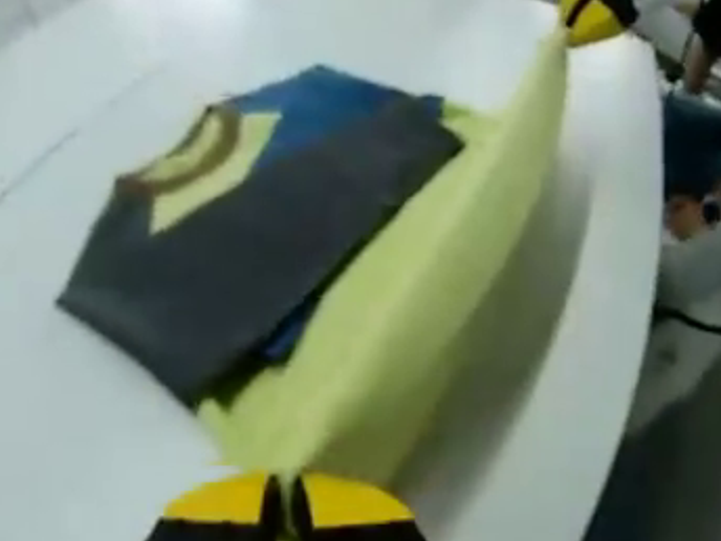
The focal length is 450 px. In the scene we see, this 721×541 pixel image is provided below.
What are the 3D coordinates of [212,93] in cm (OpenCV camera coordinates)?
(-15.1, -19.3, 43.5)

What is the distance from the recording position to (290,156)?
0.356 meters

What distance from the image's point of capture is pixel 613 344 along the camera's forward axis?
261 millimetres

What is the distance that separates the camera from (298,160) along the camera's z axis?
35.1 cm

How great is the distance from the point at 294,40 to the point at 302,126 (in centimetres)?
20.2

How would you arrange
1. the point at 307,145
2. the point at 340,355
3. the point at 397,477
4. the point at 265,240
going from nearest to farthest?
the point at 397,477
the point at 340,355
the point at 265,240
the point at 307,145

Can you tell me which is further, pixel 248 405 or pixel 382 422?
pixel 248 405

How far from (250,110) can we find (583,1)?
12.32 inches

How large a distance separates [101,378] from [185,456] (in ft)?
0.269

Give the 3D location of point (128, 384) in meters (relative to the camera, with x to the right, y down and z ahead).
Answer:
(-0.142, 0.071, 0.245)

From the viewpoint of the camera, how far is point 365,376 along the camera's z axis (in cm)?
13.9

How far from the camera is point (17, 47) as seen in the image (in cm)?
65.7

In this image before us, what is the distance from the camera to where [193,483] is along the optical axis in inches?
8.32

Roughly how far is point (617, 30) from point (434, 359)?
0.281m

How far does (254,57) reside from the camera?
1.573 ft

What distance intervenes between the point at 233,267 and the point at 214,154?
0.437 feet

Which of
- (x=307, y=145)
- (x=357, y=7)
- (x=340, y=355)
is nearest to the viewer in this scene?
(x=340, y=355)

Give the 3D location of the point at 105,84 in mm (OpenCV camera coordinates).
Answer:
(-320, -250, 478)

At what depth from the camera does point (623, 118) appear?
40.9cm

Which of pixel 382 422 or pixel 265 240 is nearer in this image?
pixel 382 422

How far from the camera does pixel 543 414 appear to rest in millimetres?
236

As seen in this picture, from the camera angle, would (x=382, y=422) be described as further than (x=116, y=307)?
No

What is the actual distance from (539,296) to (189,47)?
521 mm
